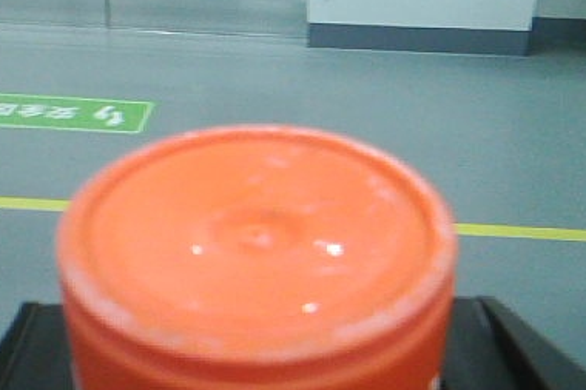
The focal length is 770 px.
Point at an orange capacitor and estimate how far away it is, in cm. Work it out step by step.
Pixel: (256, 245)
Edge pixels: (68, 332), (446, 332)
Size in pixels = 446 - 68 = 378 px
Actual size: about 4.0 cm
Depth = focal length * actual size / size in pixels = 770 * 4.0 / 378 = 8.1 cm
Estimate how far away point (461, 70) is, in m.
3.232
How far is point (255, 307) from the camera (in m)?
0.078
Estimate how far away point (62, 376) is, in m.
0.094
